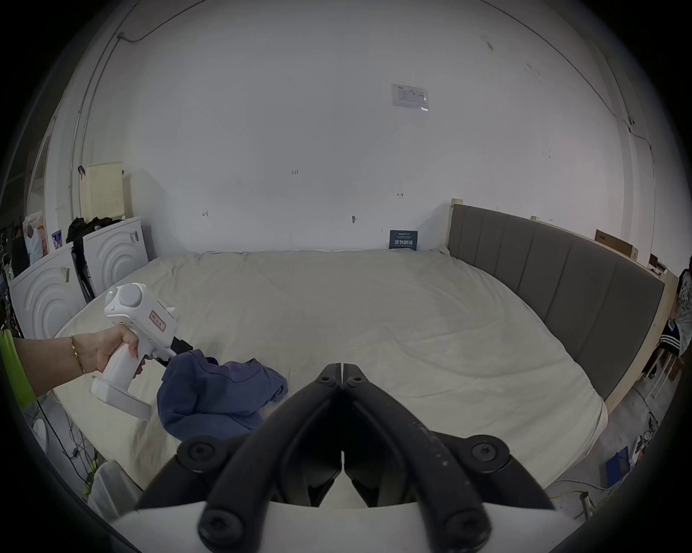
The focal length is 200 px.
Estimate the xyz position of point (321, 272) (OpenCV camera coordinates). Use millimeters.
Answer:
(-105, -19, 851)

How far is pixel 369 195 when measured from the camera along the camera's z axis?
1.121 meters

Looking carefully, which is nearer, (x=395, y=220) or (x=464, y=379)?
(x=464, y=379)

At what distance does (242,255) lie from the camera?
1081 mm

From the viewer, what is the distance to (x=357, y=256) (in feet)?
3.476

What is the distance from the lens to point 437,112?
90.4 cm

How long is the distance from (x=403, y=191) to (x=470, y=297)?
0.769m

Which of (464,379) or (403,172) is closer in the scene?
(464,379)

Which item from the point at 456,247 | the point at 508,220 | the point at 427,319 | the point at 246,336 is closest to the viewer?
the point at 246,336

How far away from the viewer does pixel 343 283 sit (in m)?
0.749

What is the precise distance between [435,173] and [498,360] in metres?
1.101

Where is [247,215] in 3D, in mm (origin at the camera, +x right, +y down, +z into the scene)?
(-610, -380, 1136)

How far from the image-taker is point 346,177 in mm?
1079

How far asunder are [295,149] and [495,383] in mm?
1318

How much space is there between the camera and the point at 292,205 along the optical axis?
1.127 meters

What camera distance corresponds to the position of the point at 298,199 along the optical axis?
1.117 m

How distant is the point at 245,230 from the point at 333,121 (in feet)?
2.781

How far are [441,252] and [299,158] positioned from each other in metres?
0.994

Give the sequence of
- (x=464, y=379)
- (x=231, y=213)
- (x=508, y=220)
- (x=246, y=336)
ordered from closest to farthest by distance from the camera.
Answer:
1. (x=464, y=379)
2. (x=246, y=336)
3. (x=508, y=220)
4. (x=231, y=213)

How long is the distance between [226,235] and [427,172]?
1.325 m

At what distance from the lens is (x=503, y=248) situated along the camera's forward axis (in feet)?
2.091

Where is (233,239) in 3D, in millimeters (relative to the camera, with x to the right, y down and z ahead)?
(-737, -247, 1187)

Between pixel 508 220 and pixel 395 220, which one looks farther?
pixel 395 220
